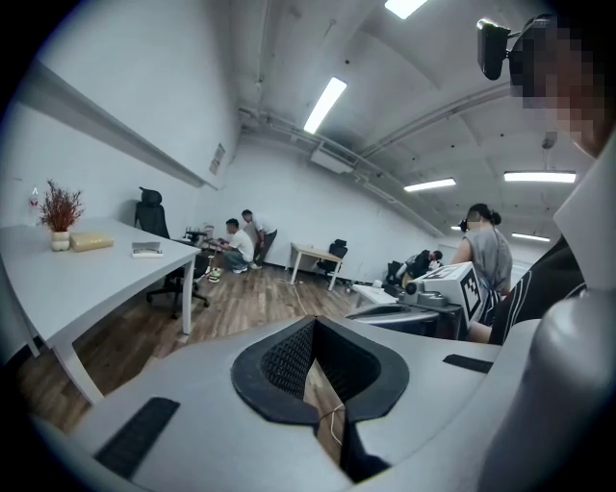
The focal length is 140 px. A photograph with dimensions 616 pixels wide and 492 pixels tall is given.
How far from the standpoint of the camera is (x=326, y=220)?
12.467 ft

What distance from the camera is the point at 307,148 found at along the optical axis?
3.300m

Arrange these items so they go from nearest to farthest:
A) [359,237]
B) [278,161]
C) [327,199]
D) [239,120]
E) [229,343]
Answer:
[229,343] < [239,120] < [278,161] < [327,199] < [359,237]

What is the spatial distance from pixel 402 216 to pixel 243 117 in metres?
5.408

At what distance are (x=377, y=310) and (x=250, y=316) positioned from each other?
5.630 ft

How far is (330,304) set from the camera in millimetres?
2513

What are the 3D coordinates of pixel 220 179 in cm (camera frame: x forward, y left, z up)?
(270.2, 197.3, 144.3)

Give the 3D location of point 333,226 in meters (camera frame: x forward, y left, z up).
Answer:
(3.887, -0.577, 0.524)

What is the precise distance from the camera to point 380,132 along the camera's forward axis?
7.280 feet

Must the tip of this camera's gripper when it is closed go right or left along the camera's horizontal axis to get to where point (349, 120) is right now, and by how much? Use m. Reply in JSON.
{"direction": "right", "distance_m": 0.701}

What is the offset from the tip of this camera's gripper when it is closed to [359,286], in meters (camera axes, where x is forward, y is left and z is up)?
(1.161, -0.424, -0.324)

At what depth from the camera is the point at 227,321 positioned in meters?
1.282

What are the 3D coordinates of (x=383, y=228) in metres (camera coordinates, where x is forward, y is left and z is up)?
(4.430, -2.307, 0.565)

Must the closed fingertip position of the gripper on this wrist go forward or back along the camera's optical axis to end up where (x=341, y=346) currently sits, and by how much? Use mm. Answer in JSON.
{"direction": "back", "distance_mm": 36}

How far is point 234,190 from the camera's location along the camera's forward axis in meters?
2.989

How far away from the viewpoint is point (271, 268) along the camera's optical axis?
134.91 inches

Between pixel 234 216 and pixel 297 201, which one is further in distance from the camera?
pixel 297 201

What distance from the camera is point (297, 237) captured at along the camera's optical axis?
11.958 ft

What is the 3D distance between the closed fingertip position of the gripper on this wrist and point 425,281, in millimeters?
171

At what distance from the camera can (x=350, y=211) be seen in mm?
3982

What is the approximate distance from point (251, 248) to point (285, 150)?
8.186 ft

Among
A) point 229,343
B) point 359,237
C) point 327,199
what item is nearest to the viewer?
point 229,343

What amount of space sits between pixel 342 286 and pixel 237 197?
335.6 cm

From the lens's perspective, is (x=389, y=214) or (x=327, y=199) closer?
(x=327, y=199)

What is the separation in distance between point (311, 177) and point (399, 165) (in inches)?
92.64

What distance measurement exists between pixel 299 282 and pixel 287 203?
1.896m

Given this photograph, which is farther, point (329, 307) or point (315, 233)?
point (315, 233)
